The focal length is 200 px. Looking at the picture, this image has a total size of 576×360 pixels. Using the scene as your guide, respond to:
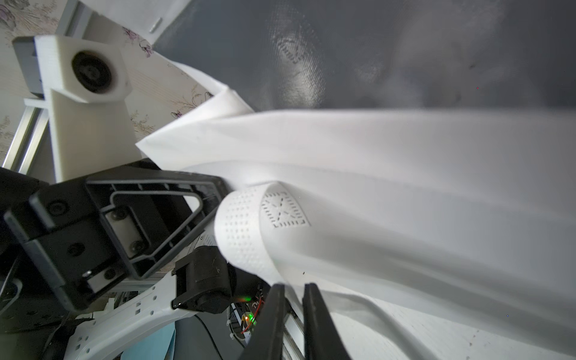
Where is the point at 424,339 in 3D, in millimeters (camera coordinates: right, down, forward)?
(144, 161, 217)

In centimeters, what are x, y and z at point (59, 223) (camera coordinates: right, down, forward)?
(-11.7, 2.1, 10.2)

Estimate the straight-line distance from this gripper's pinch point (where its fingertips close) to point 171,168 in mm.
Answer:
86

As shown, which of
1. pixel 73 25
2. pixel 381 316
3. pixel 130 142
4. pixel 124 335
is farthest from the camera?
pixel 73 25

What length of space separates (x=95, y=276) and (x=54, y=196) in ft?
0.156

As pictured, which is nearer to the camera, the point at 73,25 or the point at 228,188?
the point at 228,188

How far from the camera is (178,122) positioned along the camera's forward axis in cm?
8.2

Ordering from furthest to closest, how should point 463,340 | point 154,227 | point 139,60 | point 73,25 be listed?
point 139,60, point 73,25, point 463,340, point 154,227

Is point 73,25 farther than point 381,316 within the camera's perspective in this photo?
Yes

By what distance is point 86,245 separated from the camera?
0.378ft

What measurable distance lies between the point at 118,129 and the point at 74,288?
3.67 inches

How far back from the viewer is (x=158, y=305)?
0.288 meters

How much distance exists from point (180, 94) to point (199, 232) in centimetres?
50.2

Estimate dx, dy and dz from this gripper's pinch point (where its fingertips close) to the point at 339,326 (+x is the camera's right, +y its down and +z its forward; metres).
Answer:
(0.067, 0.139, 0.183)

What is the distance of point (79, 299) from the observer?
0.358ft

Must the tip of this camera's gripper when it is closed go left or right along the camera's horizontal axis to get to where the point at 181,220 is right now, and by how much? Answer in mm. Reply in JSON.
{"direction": "left", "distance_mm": 71}

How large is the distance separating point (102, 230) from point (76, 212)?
0.019m

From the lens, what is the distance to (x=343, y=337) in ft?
0.892

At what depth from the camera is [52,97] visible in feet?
0.367

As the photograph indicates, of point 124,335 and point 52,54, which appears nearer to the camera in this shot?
point 52,54

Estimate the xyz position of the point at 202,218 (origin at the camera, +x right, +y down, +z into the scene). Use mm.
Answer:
(-48, 20, 109)

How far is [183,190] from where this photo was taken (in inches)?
4.21

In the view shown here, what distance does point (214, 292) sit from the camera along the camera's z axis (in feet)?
0.976

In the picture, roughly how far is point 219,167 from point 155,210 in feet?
0.210

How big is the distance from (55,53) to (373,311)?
13.75 inches

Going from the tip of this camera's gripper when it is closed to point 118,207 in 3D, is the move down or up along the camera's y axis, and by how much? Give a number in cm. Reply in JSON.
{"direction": "up", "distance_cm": 3.5}

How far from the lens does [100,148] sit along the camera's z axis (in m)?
0.131
